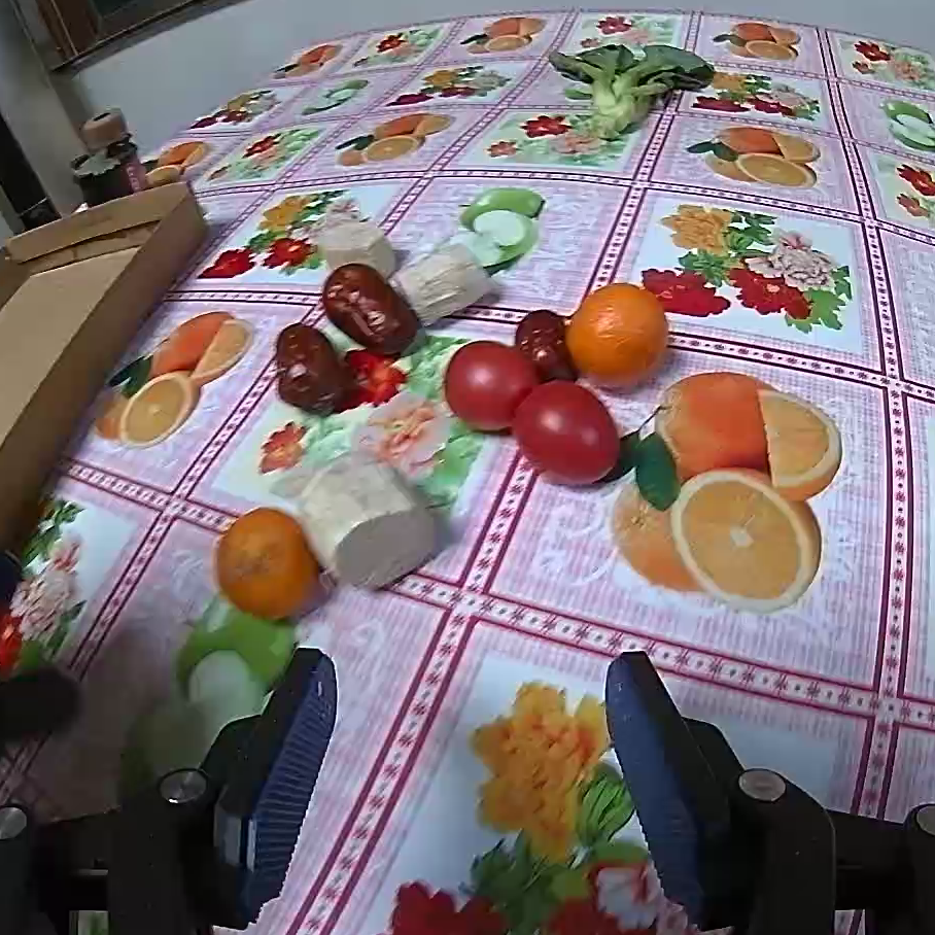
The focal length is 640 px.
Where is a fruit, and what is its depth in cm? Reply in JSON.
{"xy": [264, 556], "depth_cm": 17.2}
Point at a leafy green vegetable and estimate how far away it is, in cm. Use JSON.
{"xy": [624, 82], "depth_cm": 34.1}
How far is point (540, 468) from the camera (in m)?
0.19
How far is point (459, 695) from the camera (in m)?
0.17
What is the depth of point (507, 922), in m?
0.13
